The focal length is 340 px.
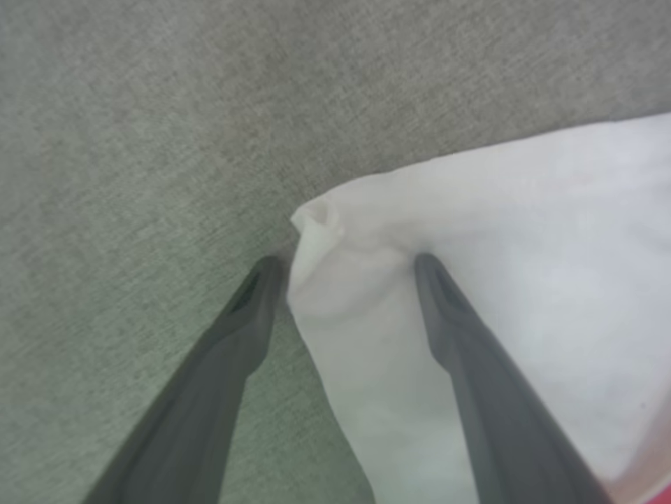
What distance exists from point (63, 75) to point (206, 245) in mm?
50

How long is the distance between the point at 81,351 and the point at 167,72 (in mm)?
76

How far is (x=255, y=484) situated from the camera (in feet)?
0.343

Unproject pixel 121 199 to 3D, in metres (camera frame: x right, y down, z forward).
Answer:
(-0.053, -0.013, 0.088)

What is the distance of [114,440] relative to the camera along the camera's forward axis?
10.3cm

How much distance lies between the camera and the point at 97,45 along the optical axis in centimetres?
7.9

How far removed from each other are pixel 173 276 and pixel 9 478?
0.086m

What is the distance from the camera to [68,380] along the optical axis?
0.318ft

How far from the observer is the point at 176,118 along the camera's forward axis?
85 mm

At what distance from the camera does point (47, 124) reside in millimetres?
82

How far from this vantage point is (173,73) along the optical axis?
0.082m

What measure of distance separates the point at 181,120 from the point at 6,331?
7.3 centimetres

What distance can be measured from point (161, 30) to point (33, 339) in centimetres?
8.5

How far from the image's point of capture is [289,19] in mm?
82

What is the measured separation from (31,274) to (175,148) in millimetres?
49

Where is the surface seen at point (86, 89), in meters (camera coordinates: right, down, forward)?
(-0.058, -0.038, 0.081)

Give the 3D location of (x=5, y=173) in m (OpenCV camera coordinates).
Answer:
(-0.079, -0.019, 0.084)

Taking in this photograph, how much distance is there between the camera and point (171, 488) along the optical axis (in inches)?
2.30

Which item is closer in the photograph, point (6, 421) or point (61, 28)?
point (61, 28)
